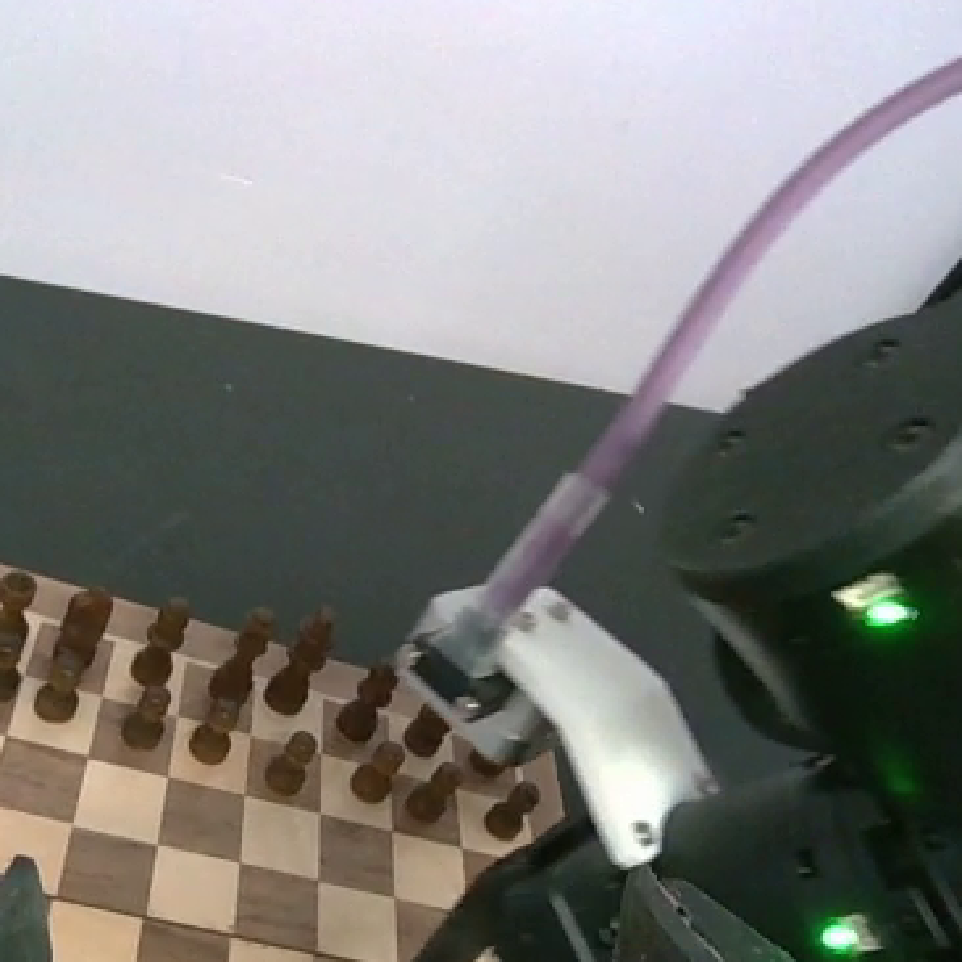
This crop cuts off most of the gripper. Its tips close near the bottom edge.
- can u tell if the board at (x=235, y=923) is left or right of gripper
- left
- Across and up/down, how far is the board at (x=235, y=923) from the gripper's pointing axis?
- left by 3.6 cm; down by 18.9 cm
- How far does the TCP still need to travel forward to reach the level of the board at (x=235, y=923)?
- 19.6 cm
